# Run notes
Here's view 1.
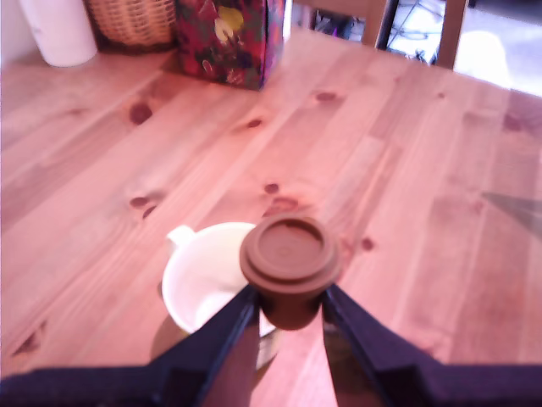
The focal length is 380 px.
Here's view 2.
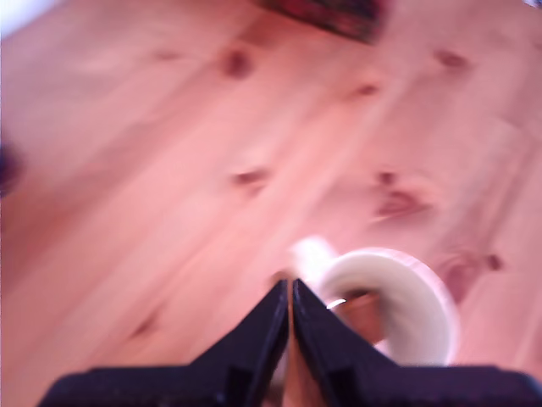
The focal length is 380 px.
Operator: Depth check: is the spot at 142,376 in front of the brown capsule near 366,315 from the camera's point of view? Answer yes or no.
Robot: yes
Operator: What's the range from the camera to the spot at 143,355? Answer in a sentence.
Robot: From the viewpoint of this photo, the spot at 143,355 is 27.1 centimetres away.
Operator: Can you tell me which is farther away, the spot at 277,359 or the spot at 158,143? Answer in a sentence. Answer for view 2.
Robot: Between the spot at 277,359 and the spot at 158,143, the greater distance from the camera belongs to the spot at 158,143.
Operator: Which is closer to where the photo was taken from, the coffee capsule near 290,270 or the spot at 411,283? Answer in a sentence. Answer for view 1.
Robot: Comparing the coffee capsule near 290,270 with the spot at 411,283, the nearer to the camera is the coffee capsule near 290,270.
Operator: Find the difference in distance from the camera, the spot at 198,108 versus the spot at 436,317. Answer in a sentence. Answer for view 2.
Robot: The range offset of the spot at 198,108 beyond the spot at 436,317 is 14.9 centimetres.
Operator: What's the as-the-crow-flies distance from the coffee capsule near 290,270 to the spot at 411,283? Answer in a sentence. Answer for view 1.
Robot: Measured point to point, the coffee capsule near 290,270 and the spot at 411,283 are 24.9 centimetres apart.
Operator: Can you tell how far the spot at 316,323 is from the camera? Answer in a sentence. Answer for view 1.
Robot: The distance between the lens and the spot at 316,323 is 29.8 centimetres.
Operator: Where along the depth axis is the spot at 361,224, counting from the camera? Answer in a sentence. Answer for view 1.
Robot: Seen from the camera, the spot at 361,224 lies at a depth of 36.2 centimetres.
